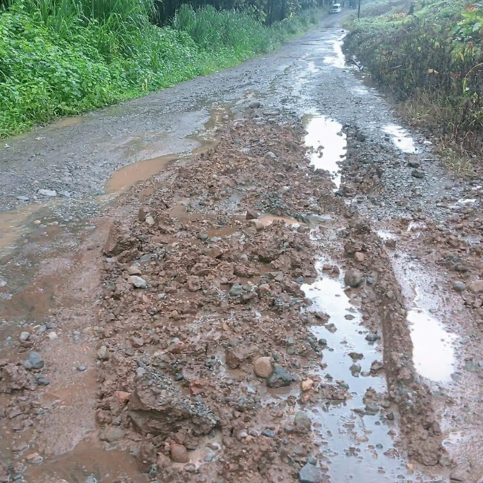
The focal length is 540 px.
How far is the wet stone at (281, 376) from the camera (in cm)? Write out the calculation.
Edge pixels: (267, 380), (293, 380)
True size ≈ 12.9 cm
Size in pixels = 293 - 267 = 26 px
Depth = focal length · true size / size in pixels = 540 · 12.9 / 26 = 267.9 cm
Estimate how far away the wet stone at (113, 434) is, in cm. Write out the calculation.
Edge pixels: (99, 434), (124, 434)
True size ≈ 11.0 cm
Size in pixels = 124 - 99 = 25 px
Depth = focal length · true size / size in pixels = 540 · 11.0 / 25 = 237.6 cm
